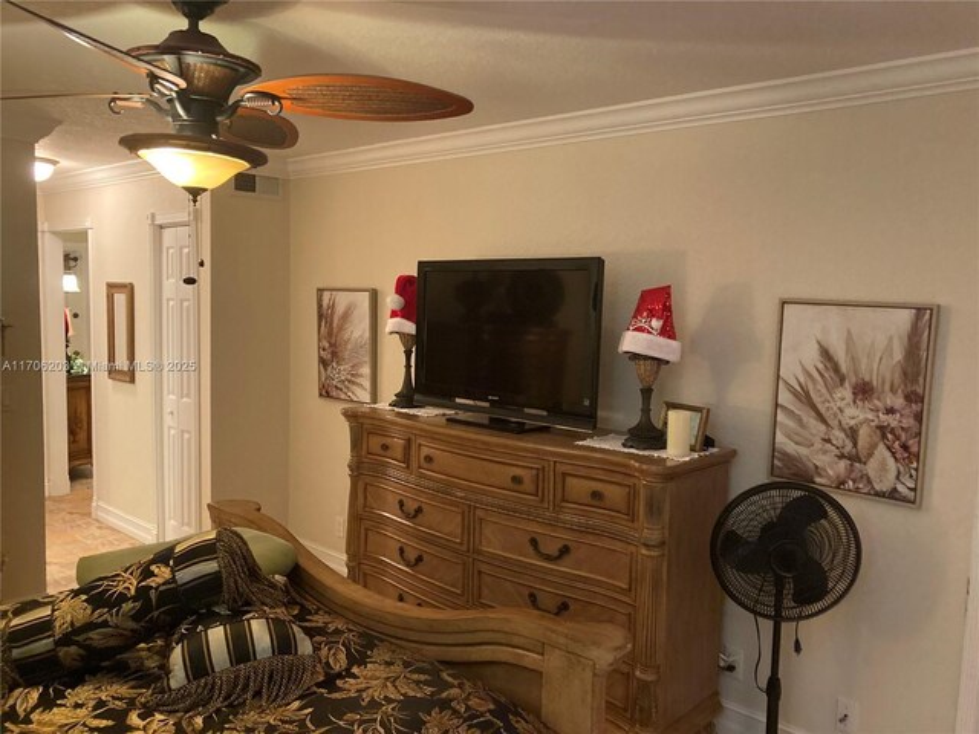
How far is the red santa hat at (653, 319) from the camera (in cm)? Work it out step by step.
Edges: (666, 284), (666, 363)
True size ≈ 29.0 cm
Size in pixels = 363 - 284 = 79 px
Focal length ≈ 760 px
Depth = focal length · true size / size in pixels = 760 · 29.0 / 79 = 279.0 cm
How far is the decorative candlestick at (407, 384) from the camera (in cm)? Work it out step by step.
Edges: (409, 334), (401, 408)
True size ≈ 37.4 cm
Size in pixels = √((409 - 401)² + (408 - 334)²) = 74 px
Depth = focal length · true size / size in pixels = 760 · 37.4 / 74 = 384.1 cm
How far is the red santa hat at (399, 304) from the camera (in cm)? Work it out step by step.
Edges: (402, 274), (401, 334)
True size ≈ 30.0 cm
Size in pixels = √((402 - 401)² + (334 - 274)²) = 60 px
Depth = focal length · true size / size in pixels = 760 · 30.0 / 60 = 380.0 cm
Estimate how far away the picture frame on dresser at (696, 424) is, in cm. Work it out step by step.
Edges: (691, 404), (691, 452)
True size ≈ 17.8 cm
Size in pixels = 452 - 404 = 48 px
Depth = focal length · true size / size in pixels = 760 · 17.8 / 48 = 281.8 cm
